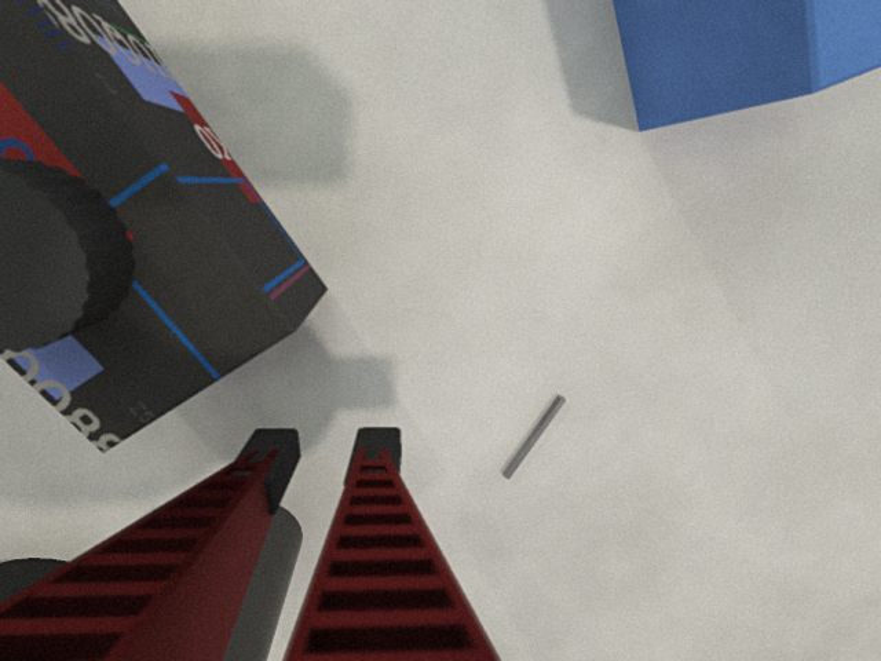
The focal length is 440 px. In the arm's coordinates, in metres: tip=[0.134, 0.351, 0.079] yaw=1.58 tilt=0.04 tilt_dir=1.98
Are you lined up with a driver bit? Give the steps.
Driver bit: at (534, 437)
Going straight down, the gripper lands at: (346, 388)
Offset right in the picture ~ 0.058 m
Offset up in the picture ~ -0.017 m
Picture right, in the arm's axes = (cos(yaw), sin(yaw)) = (cos(1.58), sin(1.58)) = (-0.009, 1.000)
Picture up, in the arm's axes = (-sin(yaw), cos(yaw)) = (-1.000, -0.009)
Move = offset right * picture right + offset up * picture up = 0.058 * (-0.009, 1.000) + (-0.017) * (-1.000, -0.009) = (0.016, 0.058) m
New position = tip + move = (0.134, 0.351) + (0.016, 0.058) = (0.150, 0.409) m
Distance to move = sqrt(0.016**2 + 0.058**2) = 0.060 m
Lined up (within 0.02 m)? 0.060 >= 0.02, so no
